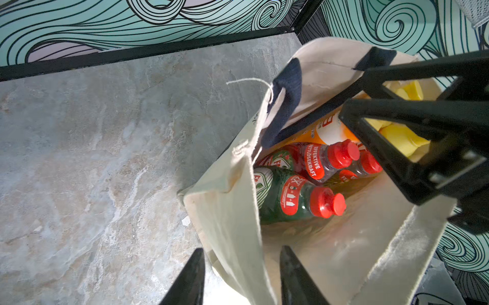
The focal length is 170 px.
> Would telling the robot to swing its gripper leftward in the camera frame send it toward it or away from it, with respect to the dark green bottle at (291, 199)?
away from it
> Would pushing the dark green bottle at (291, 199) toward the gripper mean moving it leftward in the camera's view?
yes
